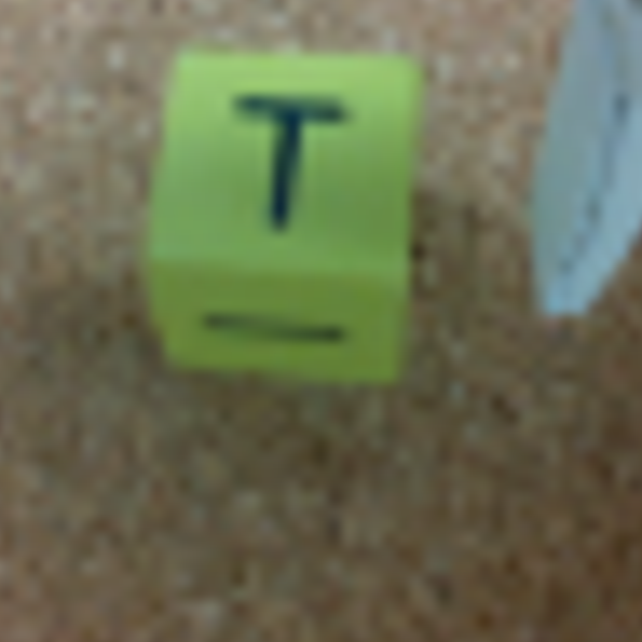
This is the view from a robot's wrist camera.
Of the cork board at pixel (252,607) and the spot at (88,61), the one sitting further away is the spot at (88,61).
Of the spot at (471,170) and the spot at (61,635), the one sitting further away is the spot at (471,170).
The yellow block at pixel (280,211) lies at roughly 0.185 m from the camera.
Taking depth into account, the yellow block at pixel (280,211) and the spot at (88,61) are 0.068 m apart.
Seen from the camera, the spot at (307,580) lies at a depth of 0.200 m.
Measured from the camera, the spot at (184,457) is 0.207 m away.
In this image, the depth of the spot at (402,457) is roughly 0.207 m.
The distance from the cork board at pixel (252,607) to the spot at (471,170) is 0.077 m.
